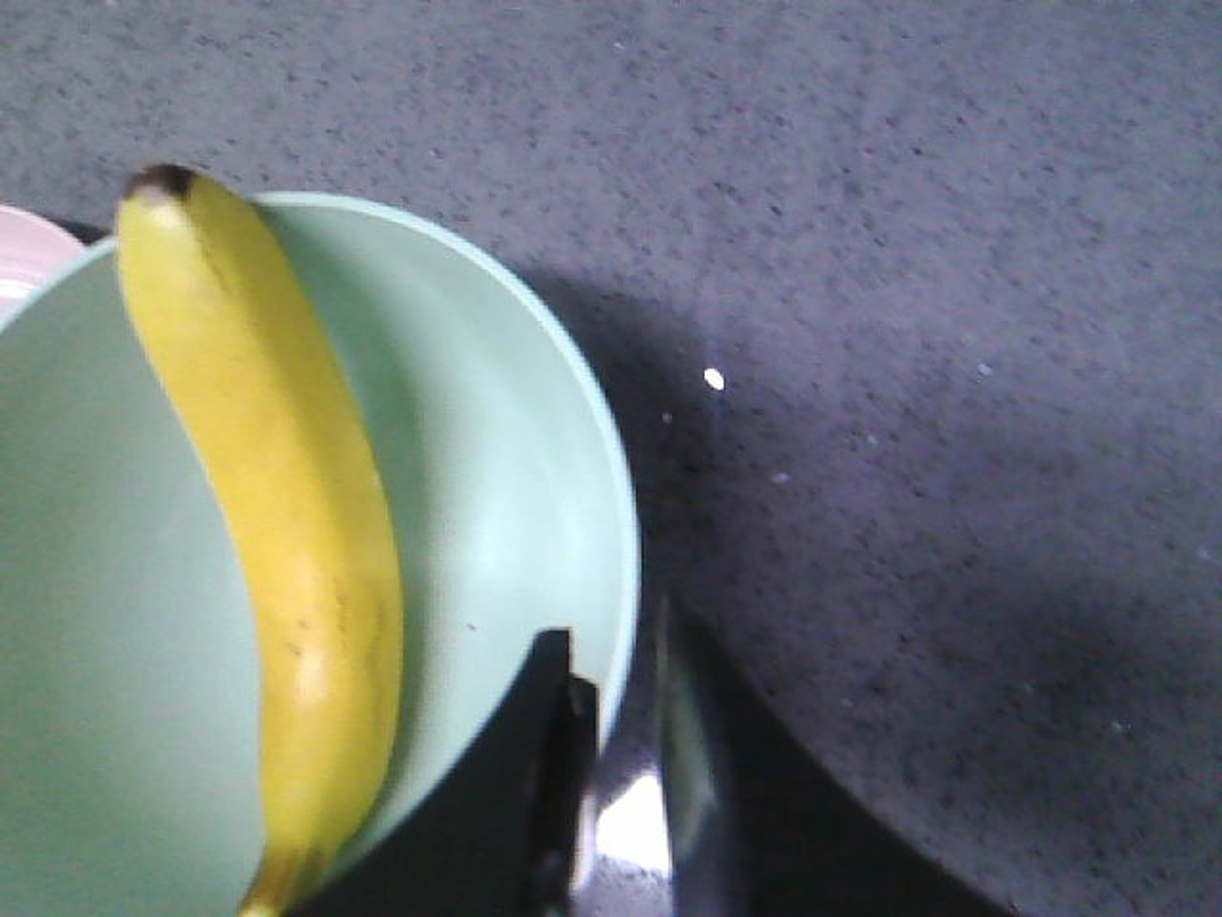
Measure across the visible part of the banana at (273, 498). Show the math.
Physical span ~ 17.5 cm
Edges: (214, 180), (339, 849)
Span in the image = sqrt((339 - 214)**2 + (849 - 180)**2) = 681 px
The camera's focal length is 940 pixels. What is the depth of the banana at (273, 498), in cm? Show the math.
Distance = focal length * physical span / span in the image = 940 * 17.5 / 681 = 24.2 cm
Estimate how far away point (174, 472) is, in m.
0.294
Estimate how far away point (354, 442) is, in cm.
26.0
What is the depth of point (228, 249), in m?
0.221
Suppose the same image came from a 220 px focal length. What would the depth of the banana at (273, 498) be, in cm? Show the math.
Distance = focal length * physical span / span in the image = 220 * 17.5 / 681 = 5.7 cm
